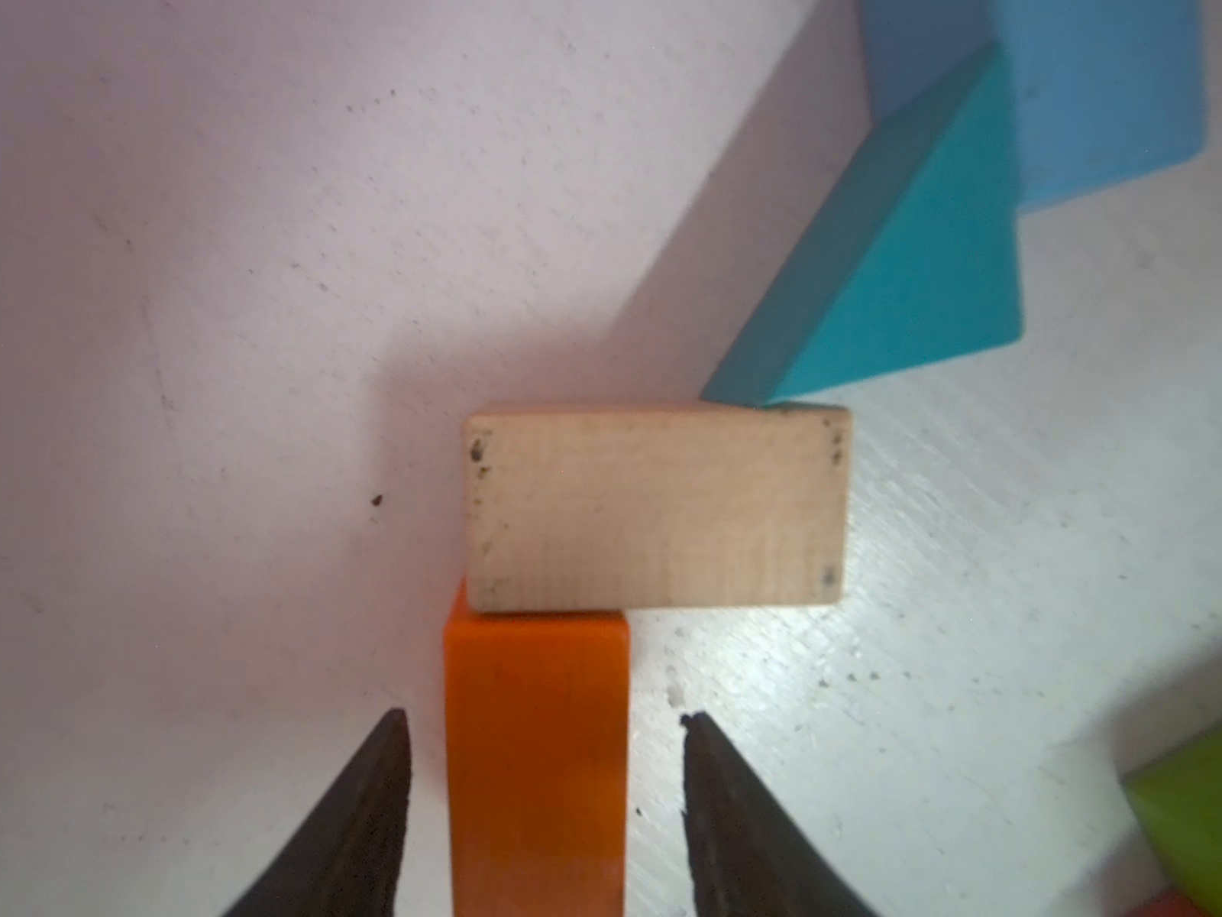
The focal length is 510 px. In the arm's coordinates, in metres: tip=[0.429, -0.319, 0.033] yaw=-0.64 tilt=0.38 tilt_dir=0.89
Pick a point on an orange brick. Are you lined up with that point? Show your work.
Orange brick: at (535, 792)
Spot straight below the gripper: (542, 739)
Offset right in the picture ~ -0.002 m
Offset up in the picture ~ -0.001 m
Picture right, in the arm's axes = (cos(yaw), sin(yaw)) = (cos(-0.64), sin(-0.64)) = (0.802, -0.597)
Picture up, in the arm's axes = (-sin(yaw), cos(yaw)) = (0.597, 0.802)
Move = offset right * picture right + offset up * picture up = -0.002 * (0.802, -0.597) + (-0.001) * (0.597, 0.802) = (-0.002, 0.000) m
Goal = tip + move = (0.429, -0.319) + (-0.002, 0.000) = (0.427, -0.319) m
Length of the move = sqrt((-0.002)**2 + 0.000**2) = 0.002 m
Lined up (within 0.02 m)? 0.002 < 0.02, so yes
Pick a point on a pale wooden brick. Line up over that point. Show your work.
Pale wooden brick: at (655, 507)
Spot straight below the gripper: (542, 739)
Offset right in the picture ~ 0.018 m
Offset up in the picture ~ 0.043 m
Picture right, in the arm's axes = (cos(yaw), sin(yaw)) = (cos(-0.64), sin(-0.64)) = (0.802, -0.597)
Picture up, in the arm's axes = (-sin(yaw), cos(yaw)) = (0.597, 0.802)
Move = offset right * picture right + offset up * picture up = 0.018 * (0.802, -0.597) + 0.043 * (0.597, 0.802) = (0.040, 0.024) m
Goal = tip + move = (0.429, -0.319) + (0.040, 0.024) = (0.469, -0.295) m
Length of the move = sqrt(0.040**2 + 0.024**2) = 0.047 m
Lined up before the move (within 0.02 m)? 0.047 >= 0.02, so no
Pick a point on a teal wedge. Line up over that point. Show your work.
Teal wedge: at (916, 277)
Spot straight below the gripper: (542, 739)
Offset right in the picture ~ 0.054 m
Offset up in the picture ~ 0.075 m
Picture right, in the arm's axes = (cos(yaw), sin(yaw)) = (cos(-0.64), sin(-0.64)) = (0.802, -0.597)
Picture up, in the arm's axes = (-sin(yaw), cos(yaw)) = (0.597, 0.802)
Move = offset right * picture right + offset up * picture up = 0.054 * (0.802, -0.597) + 0.075 * (0.597, 0.802) = (0.088, 0.028) m
Goal = tip + move = (0.429, -0.319) + (0.088, 0.028) = (0.517, -0.291) m
Length of the move = sqrt(0.088**2 + 0.028**2) = 0.092 m
Lined up before the move (within 0.02 m)? 0.092 >= 0.02, so no
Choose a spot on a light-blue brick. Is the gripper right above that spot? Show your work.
Light-blue brick: at (1107, 102)
Spot straight below the gripper: (542, 739)
Offset right in the picture ~ 0.078 m
Offset up in the picture ~ 0.097 m
Picture right, in the arm's axes = (cos(yaw), sin(yaw)) = (cos(-0.64), sin(-0.64)) = (0.802, -0.597)
Picture up, in the arm's axes = (-sin(yaw), cos(yaw)) = (0.597, 0.802)
Move = offset right * picture right + offset up * picture up = 0.078 * (0.802, -0.597) + 0.097 * (0.597, 0.802) = (0.120, 0.031) m
Goal = tip + move = (0.429, -0.319) + (0.120, 0.031) = (0.549, -0.288) m
Length of the move = sqrt(0.120**2 + 0.031**2) = 0.124 m
Lined up (within 0.02 m)? 0.124 >= 0.02, so no
